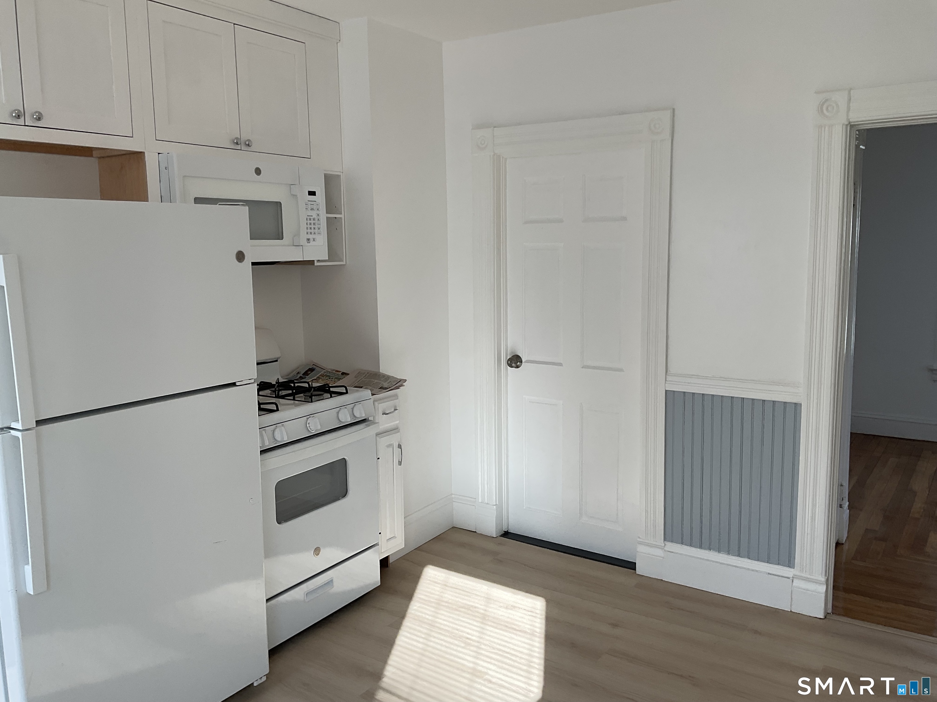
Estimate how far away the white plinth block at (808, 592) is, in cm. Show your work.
Endpoints: (809, 575), (809, 615)
True size ~ 16.8 cm
Size in pixels = 615 - 575 = 40 px
Focal length ~ 780 px
Distance = focal length * true size / size in pixels = 780 * 16.8 / 40 = 327.6 cm
